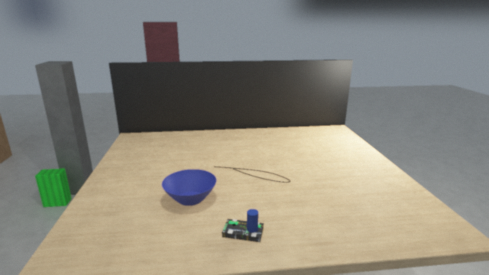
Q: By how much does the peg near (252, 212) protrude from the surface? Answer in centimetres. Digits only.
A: 5.2
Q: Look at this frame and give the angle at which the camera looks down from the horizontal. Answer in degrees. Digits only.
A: 21
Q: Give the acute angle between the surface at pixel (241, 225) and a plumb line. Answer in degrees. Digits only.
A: 90
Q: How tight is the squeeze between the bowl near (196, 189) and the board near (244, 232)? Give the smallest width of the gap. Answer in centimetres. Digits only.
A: 10.2
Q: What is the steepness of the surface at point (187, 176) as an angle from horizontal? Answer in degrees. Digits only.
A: 58
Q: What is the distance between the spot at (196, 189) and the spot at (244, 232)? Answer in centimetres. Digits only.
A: 27.7
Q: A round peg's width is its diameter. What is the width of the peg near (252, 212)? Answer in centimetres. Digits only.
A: 3.0
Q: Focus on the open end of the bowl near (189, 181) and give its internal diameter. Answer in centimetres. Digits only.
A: 16.3
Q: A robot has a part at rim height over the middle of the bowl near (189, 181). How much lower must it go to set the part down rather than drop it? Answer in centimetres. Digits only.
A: 6.0
